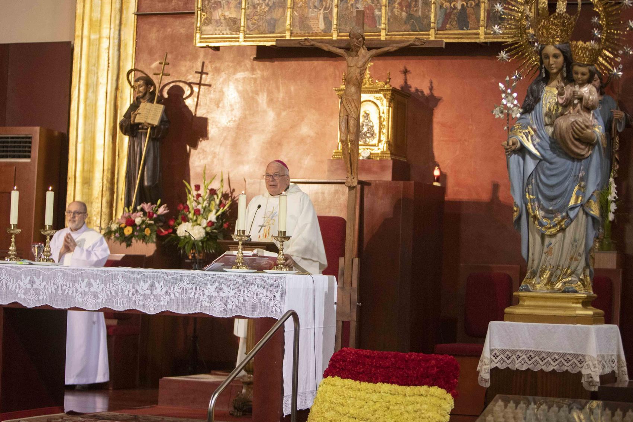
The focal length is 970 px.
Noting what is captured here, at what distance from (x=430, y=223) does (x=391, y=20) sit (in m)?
2.07

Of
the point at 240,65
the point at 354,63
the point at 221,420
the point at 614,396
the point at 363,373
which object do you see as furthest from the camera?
the point at 240,65

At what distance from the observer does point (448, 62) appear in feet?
32.0

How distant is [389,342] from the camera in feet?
28.4

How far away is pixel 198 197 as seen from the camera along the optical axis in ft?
32.1

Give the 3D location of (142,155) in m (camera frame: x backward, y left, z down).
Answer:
(-10.03, 1.81, -0.58)

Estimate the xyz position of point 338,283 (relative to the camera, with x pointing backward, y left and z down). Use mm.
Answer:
(-7059, -163, 527)

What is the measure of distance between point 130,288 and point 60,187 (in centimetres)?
524

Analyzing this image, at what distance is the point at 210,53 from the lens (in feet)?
34.4

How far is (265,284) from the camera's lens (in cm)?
576

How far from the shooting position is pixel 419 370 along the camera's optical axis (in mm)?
4581

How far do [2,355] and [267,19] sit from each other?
4.87 m

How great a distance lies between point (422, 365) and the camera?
4.60 meters

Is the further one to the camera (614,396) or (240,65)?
(240,65)

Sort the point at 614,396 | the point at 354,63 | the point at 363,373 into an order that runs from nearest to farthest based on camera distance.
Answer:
the point at 363,373
the point at 614,396
the point at 354,63

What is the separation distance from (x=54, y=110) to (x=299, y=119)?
2.88 meters

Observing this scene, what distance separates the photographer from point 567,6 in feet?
30.5

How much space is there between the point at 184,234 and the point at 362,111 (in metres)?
2.08

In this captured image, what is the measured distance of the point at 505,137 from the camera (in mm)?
9558

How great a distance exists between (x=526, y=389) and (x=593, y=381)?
19.1 inches

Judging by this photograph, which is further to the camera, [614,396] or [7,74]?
[7,74]

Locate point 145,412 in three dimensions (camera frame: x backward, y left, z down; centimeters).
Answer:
(-708, 126, 148)

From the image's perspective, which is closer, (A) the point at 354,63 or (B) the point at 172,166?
(A) the point at 354,63
